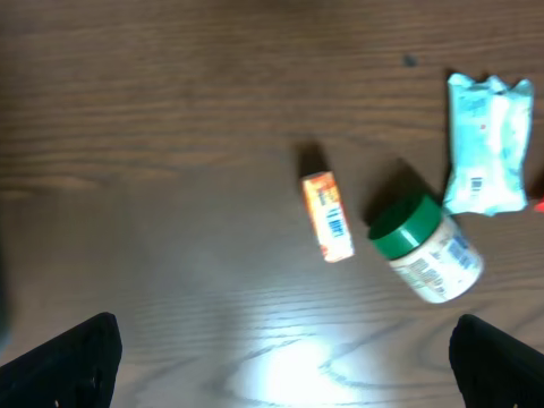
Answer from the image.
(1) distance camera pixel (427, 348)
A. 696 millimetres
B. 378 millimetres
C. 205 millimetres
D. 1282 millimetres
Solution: B
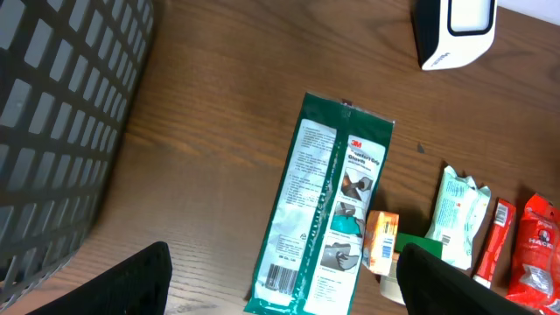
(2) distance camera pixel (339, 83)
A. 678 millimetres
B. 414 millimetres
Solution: B
